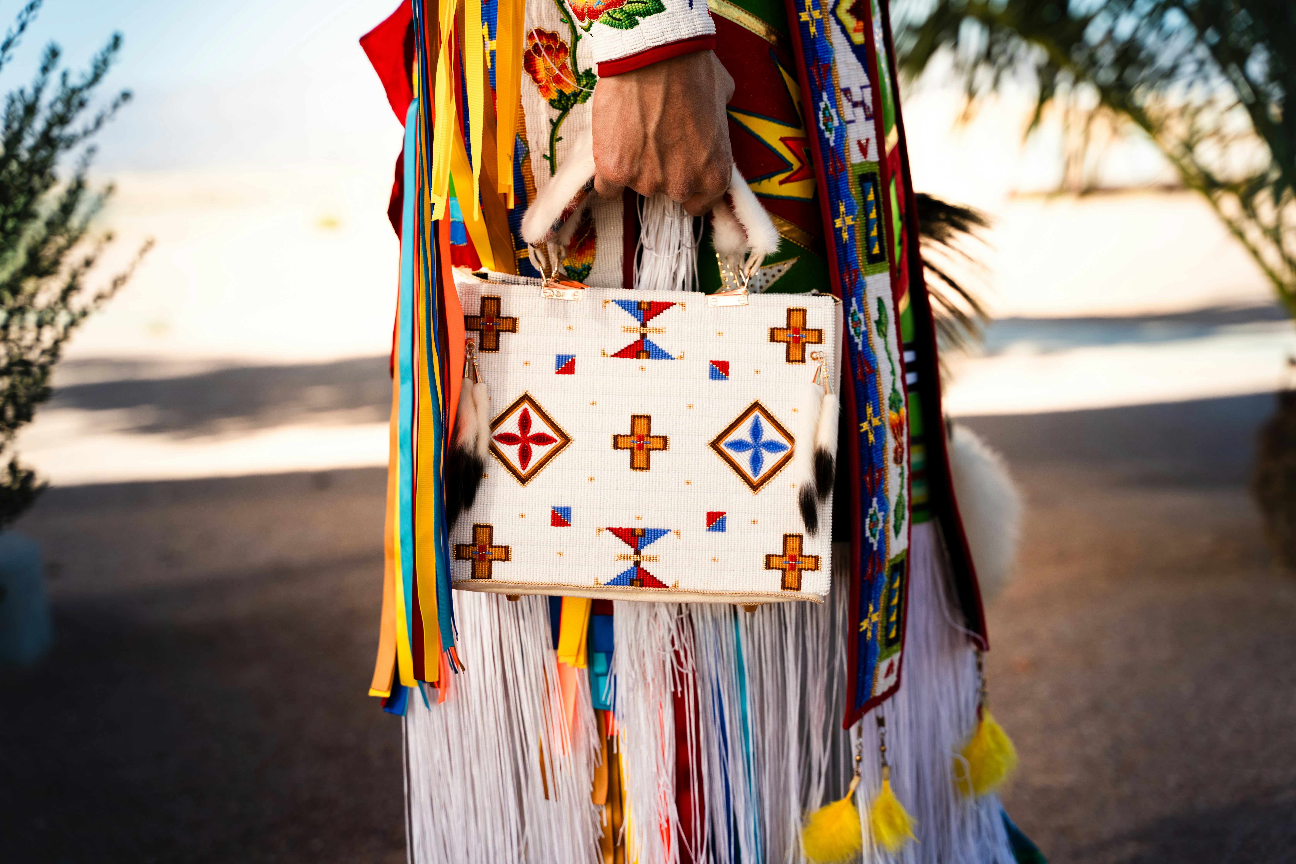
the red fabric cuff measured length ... 7.0 centimetres
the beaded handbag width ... 23.7 centimetres
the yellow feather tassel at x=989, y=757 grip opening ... 4.3 centimetres
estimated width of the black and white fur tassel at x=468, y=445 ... 2.4 centimetres
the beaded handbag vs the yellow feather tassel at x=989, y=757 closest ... The beaded handbag
